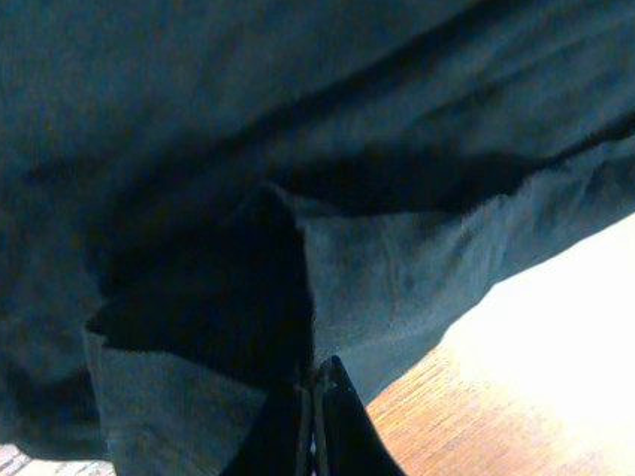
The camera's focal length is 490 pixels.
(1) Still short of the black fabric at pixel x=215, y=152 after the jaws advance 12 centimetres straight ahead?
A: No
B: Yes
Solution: A
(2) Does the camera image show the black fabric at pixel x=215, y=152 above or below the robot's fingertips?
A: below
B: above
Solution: B
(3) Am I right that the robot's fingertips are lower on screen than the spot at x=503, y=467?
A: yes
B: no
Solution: B
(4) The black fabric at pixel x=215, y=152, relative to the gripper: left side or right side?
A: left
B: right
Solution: A
